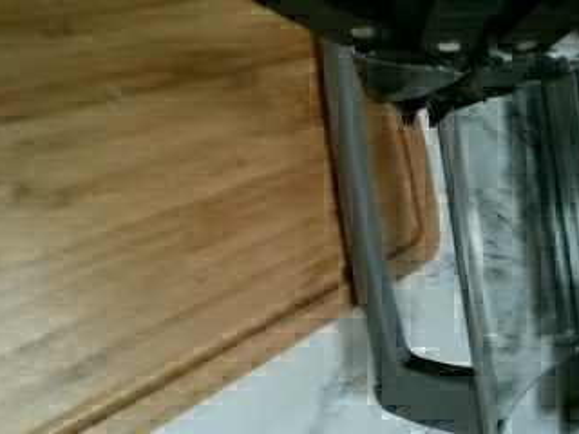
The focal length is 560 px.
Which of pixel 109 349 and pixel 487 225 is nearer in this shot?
pixel 109 349

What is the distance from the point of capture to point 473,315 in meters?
0.255

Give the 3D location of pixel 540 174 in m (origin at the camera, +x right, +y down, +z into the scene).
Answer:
(0.186, -0.032, 0.405)

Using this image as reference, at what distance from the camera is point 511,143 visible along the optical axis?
1.331 ft

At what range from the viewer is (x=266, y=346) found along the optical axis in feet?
0.879

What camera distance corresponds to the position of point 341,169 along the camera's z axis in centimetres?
28.8

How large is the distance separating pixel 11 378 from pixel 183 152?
112mm

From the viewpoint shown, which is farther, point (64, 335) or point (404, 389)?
point (404, 389)

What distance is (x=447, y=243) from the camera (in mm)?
364

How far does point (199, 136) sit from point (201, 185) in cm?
2.3

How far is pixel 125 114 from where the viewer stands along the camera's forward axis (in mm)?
244

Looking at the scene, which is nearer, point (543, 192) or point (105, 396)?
point (105, 396)

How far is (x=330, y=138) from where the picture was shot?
0.297 metres

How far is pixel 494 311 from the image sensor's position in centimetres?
38.1

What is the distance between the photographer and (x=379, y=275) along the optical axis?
0.928ft

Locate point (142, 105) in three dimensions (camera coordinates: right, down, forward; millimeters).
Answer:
(-64, -49, 248)

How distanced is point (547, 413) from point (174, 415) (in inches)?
11.63

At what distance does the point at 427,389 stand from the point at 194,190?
0.147m

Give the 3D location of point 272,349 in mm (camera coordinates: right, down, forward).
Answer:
(-8, 64, 269)

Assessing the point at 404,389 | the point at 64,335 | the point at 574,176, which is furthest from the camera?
the point at 574,176

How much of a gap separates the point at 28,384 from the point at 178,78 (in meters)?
0.140

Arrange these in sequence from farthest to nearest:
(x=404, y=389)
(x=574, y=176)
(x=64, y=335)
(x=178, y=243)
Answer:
(x=574, y=176)
(x=404, y=389)
(x=178, y=243)
(x=64, y=335)

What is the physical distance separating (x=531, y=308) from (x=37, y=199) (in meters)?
0.336
